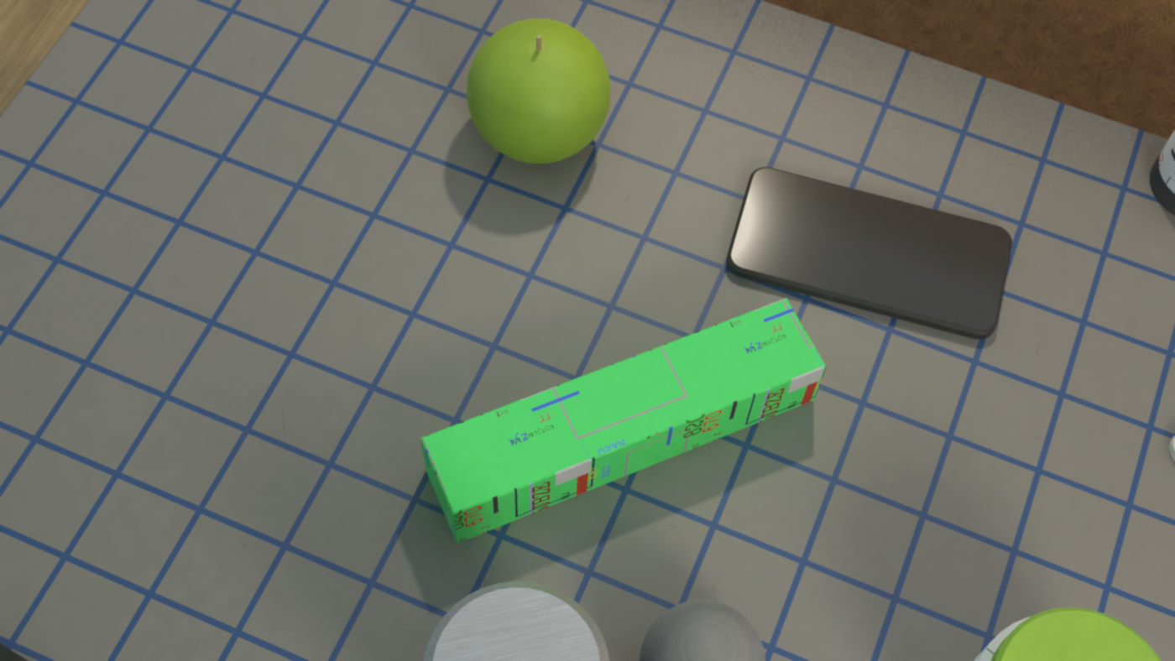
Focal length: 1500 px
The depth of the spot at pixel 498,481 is 702 mm.
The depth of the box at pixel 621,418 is 719 mm.
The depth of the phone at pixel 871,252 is 804 mm.
